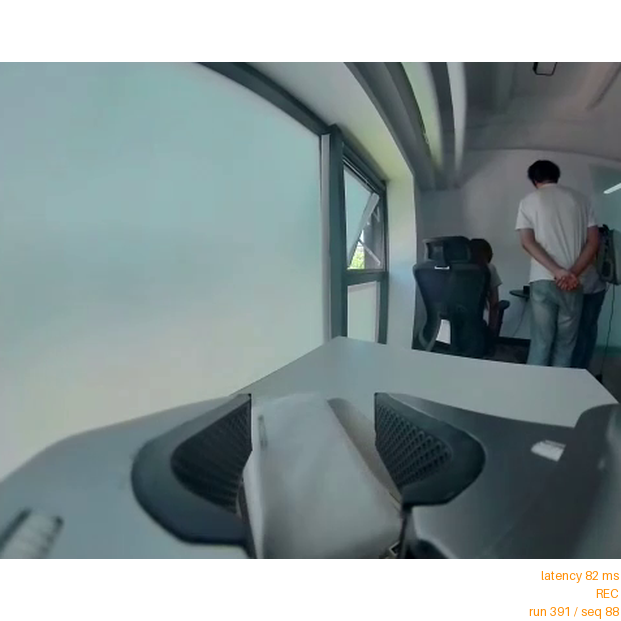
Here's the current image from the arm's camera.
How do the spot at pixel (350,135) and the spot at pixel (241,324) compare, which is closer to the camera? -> The spot at pixel (241,324).
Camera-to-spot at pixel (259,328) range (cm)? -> 74.6 cm.
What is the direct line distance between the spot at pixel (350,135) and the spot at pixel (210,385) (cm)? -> 146.0 cm.
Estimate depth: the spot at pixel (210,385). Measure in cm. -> 59.1 cm.
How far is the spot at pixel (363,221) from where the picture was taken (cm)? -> 171.9 cm.
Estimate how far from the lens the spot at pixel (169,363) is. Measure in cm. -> 48.4 cm.
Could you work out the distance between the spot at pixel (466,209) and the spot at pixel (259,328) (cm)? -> 266.6 cm.
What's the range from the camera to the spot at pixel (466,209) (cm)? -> 181.8 cm.
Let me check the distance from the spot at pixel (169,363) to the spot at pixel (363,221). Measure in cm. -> 182.6 cm.
